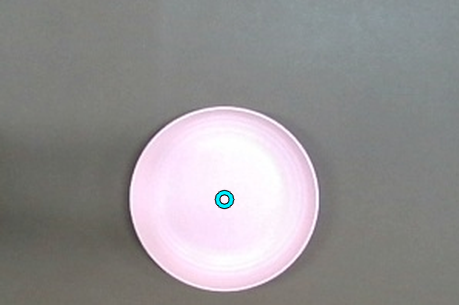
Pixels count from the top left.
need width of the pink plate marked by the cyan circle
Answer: approximately 19.8 cm
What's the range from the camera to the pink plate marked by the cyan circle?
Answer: approximately 63.8 cm
